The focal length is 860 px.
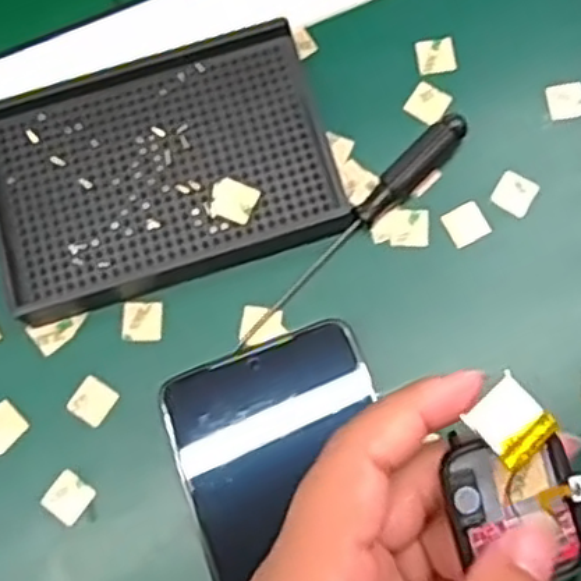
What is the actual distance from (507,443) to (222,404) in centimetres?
12.5

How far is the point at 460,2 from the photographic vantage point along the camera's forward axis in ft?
1.193

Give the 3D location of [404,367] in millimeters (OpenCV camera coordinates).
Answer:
(46, 30, 345)

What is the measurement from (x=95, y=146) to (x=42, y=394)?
0.101m

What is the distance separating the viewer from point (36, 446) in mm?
349

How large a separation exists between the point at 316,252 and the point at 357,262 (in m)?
0.017

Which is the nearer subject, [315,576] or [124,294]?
[315,576]

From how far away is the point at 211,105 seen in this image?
35.6cm

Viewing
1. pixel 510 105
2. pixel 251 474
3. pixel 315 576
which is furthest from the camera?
pixel 510 105

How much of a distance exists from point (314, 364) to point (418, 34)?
152 millimetres

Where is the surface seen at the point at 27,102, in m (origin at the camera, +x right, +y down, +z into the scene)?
(-0.109, -0.078, 0.361)

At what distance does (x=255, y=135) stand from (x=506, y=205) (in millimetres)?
107

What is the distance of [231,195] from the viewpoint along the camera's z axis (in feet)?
1.132

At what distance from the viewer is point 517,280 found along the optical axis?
34.5cm

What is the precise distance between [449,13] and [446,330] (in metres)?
0.139

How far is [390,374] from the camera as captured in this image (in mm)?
345

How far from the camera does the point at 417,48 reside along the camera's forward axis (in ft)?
1.203

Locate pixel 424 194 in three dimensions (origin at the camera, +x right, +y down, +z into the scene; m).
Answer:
(0.056, -0.040, 0.353)

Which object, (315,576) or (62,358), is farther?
(62,358)

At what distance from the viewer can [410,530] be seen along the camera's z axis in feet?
0.821

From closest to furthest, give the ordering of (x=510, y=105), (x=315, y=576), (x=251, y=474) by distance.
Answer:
(x=315, y=576) → (x=251, y=474) → (x=510, y=105)

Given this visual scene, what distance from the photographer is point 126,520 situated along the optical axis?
1.117 feet

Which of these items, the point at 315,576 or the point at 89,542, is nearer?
the point at 315,576
